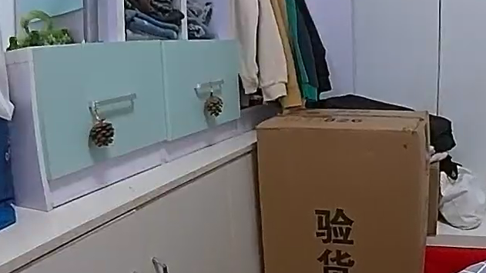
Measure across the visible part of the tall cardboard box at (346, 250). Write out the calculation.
Physical size ~ 45.7 cm
Opposite edges: (263, 250), (424, 250)
Size in pixels = 424 - 263 = 161 px
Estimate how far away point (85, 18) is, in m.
0.868
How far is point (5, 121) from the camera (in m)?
0.705
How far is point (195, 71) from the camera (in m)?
1.170
